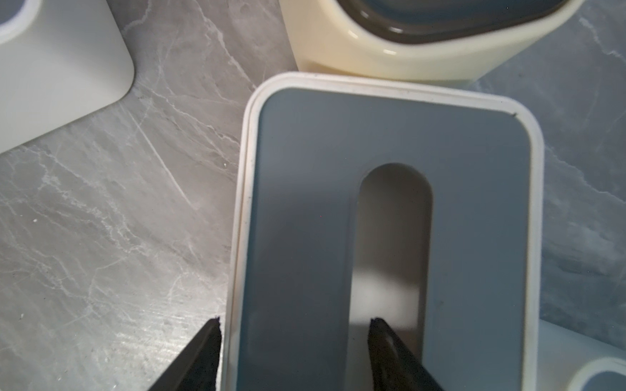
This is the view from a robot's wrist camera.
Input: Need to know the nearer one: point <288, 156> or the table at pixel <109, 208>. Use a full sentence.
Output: Measured from the camera, the closer of point <288, 156> and the table at pixel <109, 208> is point <288, 156>.
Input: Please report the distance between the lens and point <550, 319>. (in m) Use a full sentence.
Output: The z-distance from the camera to point <550, 319> is 0.175 metres.
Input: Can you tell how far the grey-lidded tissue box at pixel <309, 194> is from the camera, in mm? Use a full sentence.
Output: Relative to the camera, the grey-lidded tissue box at pixel <309, 194> sits at a depth of 94 millimetres.
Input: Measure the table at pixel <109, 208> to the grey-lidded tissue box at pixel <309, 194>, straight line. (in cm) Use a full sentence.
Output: The vector from the table at pixel <109, 208> to the grey-lidded tissue box at pixel <309, 194> has a length of 12.9 centimetres.
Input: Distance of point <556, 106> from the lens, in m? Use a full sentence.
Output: Looking through the camera, point <556, 106> is about 0.181 metres away.
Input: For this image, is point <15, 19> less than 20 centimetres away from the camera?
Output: Yep
